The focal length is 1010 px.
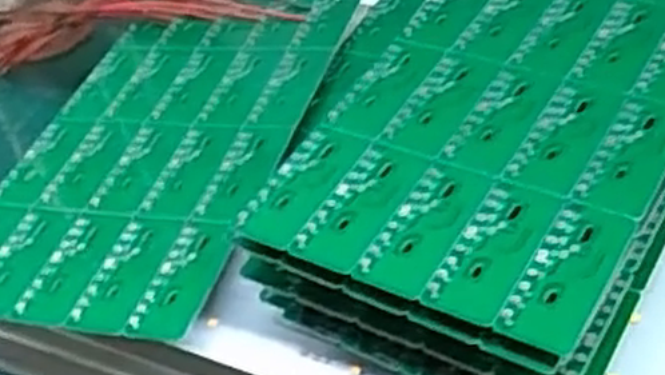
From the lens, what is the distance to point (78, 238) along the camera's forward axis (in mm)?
333

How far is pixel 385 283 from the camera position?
26.2 centimetres

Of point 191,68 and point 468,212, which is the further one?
point 191,68

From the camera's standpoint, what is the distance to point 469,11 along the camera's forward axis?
0.34m

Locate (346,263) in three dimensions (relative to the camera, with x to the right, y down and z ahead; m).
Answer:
(0.004, 0.020, 0.267)

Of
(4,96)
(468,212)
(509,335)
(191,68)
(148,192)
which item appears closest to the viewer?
(509,335)

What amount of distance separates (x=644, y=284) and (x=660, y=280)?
1.5 centimetres

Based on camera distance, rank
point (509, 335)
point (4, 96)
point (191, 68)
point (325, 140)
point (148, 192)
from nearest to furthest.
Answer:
point (509, 335), point (325, 140), point (148, 192), point (191, 68), point (4, 96)

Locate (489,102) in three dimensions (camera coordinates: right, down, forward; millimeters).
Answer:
(48, -26, 306)

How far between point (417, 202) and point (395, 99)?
0.150 feet

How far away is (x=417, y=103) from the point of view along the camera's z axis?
0.31 meters

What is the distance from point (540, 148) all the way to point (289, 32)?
0.14m

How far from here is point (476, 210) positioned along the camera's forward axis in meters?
0.27

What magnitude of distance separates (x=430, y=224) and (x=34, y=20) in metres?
0.25

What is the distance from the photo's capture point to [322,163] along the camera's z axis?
0.978 ft

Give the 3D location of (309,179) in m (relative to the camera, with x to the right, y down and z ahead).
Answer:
(-0.007, -0.002, 0.294)

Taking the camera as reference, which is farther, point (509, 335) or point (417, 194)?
point (417, 194)

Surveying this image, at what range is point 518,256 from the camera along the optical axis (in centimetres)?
26.0

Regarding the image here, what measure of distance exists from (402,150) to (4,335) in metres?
0.15

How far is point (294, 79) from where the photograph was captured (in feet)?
1.24

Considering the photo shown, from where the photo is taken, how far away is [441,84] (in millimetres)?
317

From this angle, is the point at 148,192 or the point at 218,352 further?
the point at 148,192

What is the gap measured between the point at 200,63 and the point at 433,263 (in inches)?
6.73
